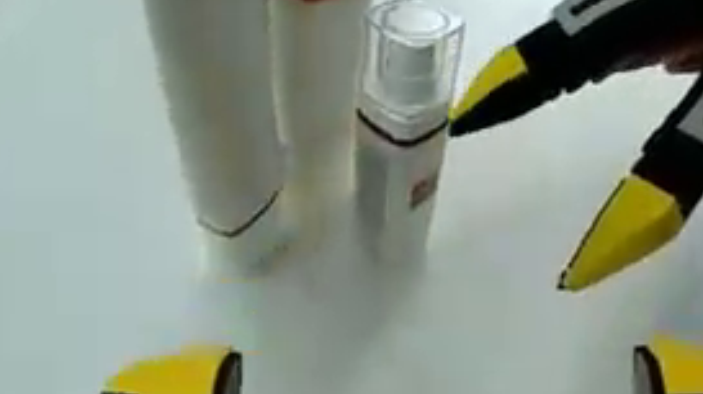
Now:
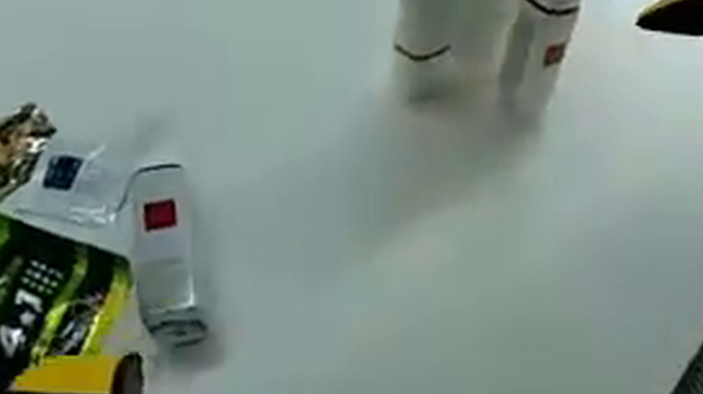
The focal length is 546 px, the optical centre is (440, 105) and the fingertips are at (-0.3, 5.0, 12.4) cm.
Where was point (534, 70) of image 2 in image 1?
[398, 214]
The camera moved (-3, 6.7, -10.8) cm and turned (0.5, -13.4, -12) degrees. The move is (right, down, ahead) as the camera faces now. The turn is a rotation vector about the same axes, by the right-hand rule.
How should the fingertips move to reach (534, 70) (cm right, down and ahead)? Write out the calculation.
In image 1: (398, 214)
Lens distortion: small
With the camera's turn undone = (398, 214) rotated by (-0.5, 13.4, 12) degrees = (503, 222)
Disparity in y = 222 - 70 = 152 px
Pixels from centre = 222 - 105 = 117 px
Depth = (focal length * move down - pixels from centre * move ahead) / disparity = (546 * 6.7 - 117 * (-10.8)) / 152 = (3658.2 - (-1263.6)) / 152 = 4921.8 / 152 = 32.4 cm
Right of the camera = (x - centre x) * depth / focal length = (534 - 440) * 32.4 / 546 = 5.6 cm
Down from the camera = (y - centre y) * depth / focal length = (70 - 105) * 32.4 / 546 = -2.1 cm
From the fingertips = (right, down, depth) - fingertips = (5.6, -2.1, 32.4) - (-0.3, 5.0, 12.4) = (5.9, -7.1, 20.0) cm
Would closing now pinch that exact spot? no
